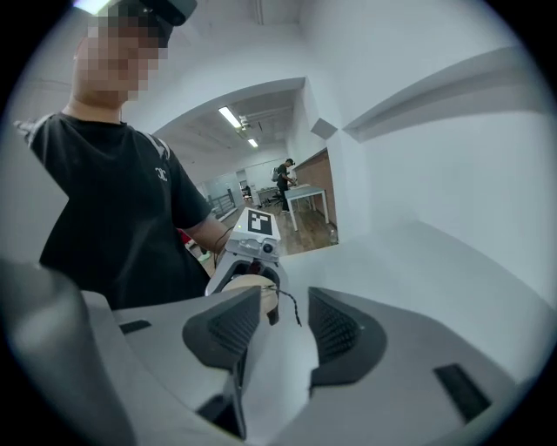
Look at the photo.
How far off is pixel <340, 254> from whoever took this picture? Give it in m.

Depth: 0.56 meters.

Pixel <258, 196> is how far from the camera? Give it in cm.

506 centimeters.

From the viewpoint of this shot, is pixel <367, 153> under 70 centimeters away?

nope

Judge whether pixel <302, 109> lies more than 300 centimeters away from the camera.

nope

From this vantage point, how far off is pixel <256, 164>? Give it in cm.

Pixel <256, 164> sits about 494 centimeters away.

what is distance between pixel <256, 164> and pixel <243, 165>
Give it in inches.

It's about 21 inches.

